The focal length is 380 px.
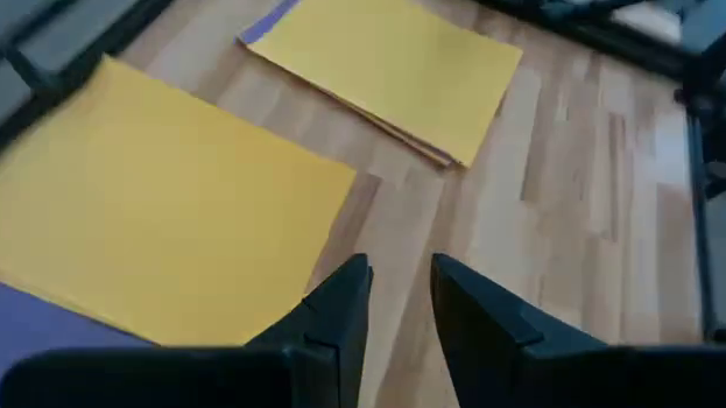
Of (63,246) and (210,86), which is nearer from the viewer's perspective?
(63,246)

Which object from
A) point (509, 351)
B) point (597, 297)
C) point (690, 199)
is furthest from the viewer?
point (690, 199)

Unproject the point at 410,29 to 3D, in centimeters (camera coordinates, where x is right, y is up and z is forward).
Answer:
(6.9, 25.2, 54.6)

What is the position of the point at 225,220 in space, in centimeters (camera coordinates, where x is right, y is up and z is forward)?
(-13.3, -1.6, 36.6)

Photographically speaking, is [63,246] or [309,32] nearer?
[63,246]

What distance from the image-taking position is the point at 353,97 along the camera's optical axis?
0.47 meters

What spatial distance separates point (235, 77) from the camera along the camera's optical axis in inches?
17.88

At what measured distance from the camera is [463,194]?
1.418 ft

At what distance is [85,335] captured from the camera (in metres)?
0.30

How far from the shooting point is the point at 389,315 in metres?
0.36

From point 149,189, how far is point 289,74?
0.21 m

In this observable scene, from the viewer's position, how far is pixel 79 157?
0.37m

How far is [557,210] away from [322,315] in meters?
0.45

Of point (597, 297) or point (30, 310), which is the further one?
point (597, 297)

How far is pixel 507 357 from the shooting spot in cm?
6.1

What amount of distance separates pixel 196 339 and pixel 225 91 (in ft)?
0.91

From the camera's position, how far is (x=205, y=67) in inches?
17.87

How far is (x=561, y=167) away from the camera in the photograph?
1.569 ft

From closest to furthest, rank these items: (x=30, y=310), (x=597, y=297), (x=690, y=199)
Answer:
(x=30, y=310) < (x=597, y=297) < (x=690, y=199)

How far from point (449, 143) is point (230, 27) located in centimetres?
31.9

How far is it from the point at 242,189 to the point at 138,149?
113mm

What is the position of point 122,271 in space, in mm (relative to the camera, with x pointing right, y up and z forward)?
(-209, -58, 329)

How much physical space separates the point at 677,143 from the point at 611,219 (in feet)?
0.69
